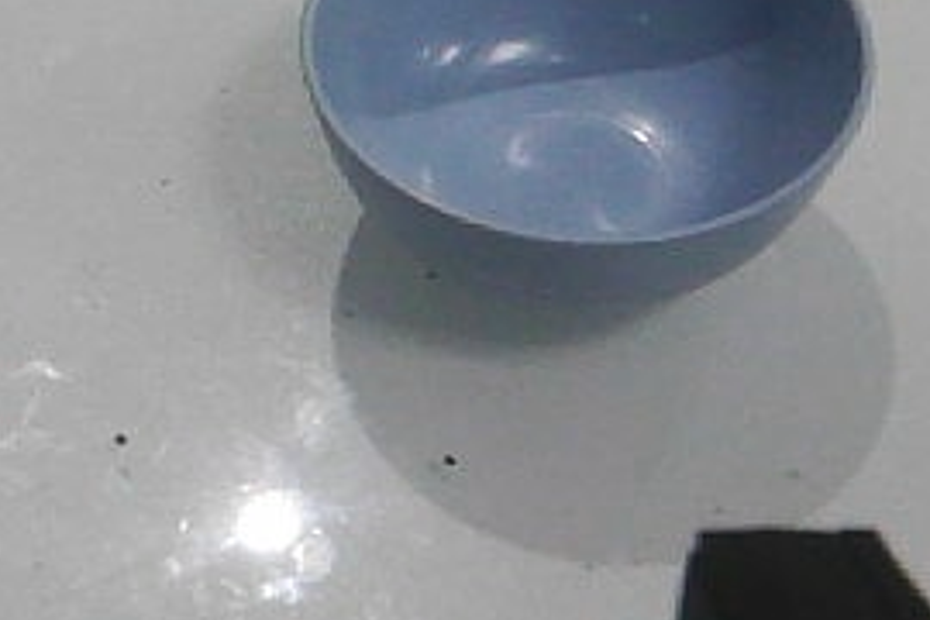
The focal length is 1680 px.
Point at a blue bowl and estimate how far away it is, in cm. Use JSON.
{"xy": [590, 74], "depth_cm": 46.4}
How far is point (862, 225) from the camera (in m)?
0.43
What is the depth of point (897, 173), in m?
0.45
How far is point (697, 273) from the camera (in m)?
0.38
